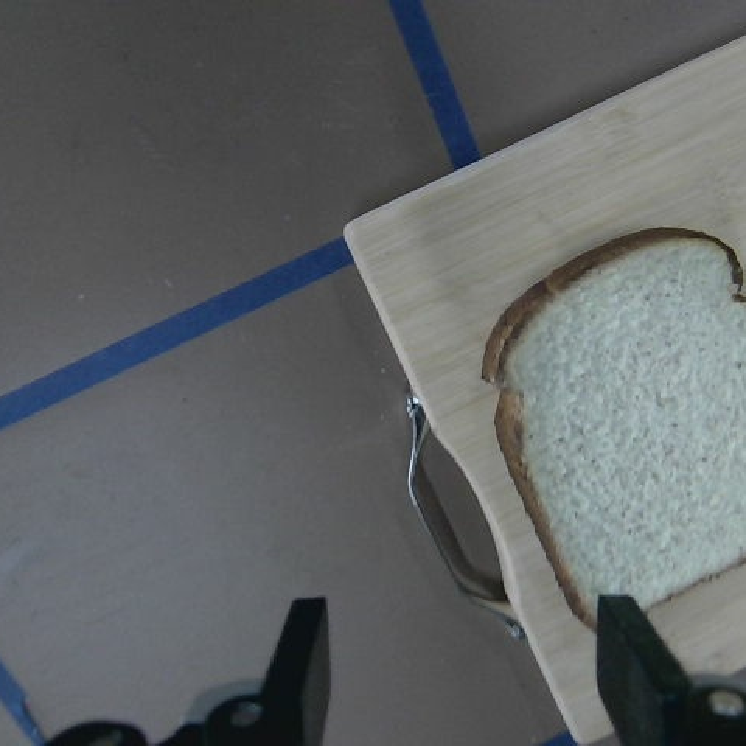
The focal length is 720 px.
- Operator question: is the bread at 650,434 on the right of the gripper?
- Yes.
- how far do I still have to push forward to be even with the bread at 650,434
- 10.6 cm or so.
